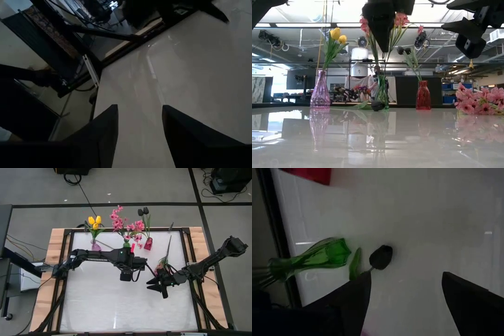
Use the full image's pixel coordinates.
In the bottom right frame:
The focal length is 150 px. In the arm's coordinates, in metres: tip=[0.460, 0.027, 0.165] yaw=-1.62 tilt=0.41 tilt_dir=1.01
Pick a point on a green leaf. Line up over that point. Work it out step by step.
Green leaf: at (355, 263)
Where the gripper would land: (434, 251)
Error right in the picture: about -0.150 m
Error up in the picture: about -0.030 m
Picture right, in the arm's axes = (cos(yaw), sin(yaw)) = (cos(-1.62), sin(-1.62)) = (-0.049, -0.999)
Picture up, in the arm's axes = (-sin(yaw), cos(yaw)) = (0.999, -0.049)
Move = error right * picture right + error up * picture up = -0.150 * (-0.049, -0.999) + (-0.030) * (0.999, -0.049) = (-0.023, 0.151) m
Goal = tip + move = (0.460, 0.027) + (-0.023, 0.151) = (0.437, 0.178) m
Distance to move = sqrt((-0.023)^2 + 0.151^2) = 0.153 m
Lined up to begin with (within 0.02 m)? 0.153 >= 0.02, so no
